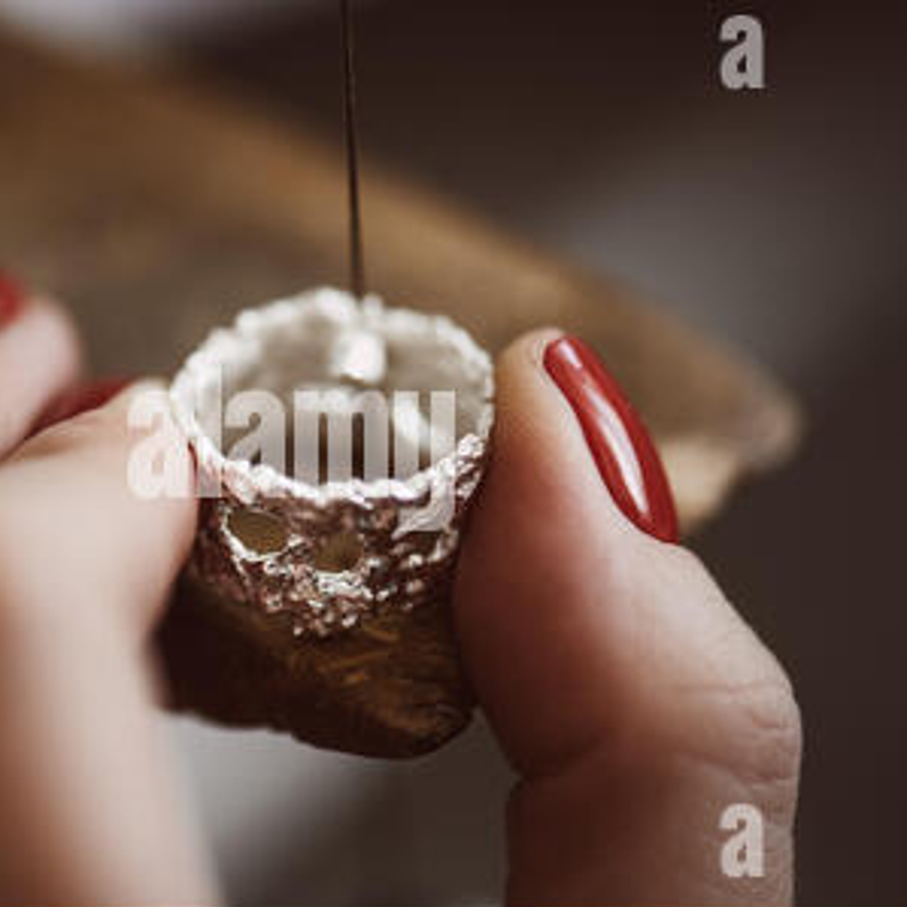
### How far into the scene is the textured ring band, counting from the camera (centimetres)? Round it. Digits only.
13

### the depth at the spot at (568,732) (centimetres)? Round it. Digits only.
12

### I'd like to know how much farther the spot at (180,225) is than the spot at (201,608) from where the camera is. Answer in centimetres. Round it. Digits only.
4

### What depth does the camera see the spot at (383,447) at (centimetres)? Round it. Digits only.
13

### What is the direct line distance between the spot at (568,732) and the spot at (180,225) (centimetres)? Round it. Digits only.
6

